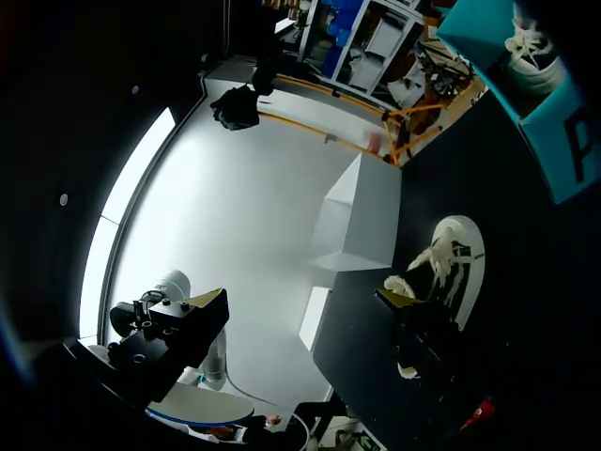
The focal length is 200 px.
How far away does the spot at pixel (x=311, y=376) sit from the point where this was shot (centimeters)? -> Around 144.4 cm
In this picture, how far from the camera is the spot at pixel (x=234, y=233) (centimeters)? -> Around 166.1 cm
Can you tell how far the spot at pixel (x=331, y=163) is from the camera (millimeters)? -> Around 1999 mm
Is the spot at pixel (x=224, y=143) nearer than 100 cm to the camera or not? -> No
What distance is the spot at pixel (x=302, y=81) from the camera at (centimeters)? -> Around 169.1 cm
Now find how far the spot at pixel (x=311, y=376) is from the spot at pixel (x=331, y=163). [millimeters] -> Around 2134 mm
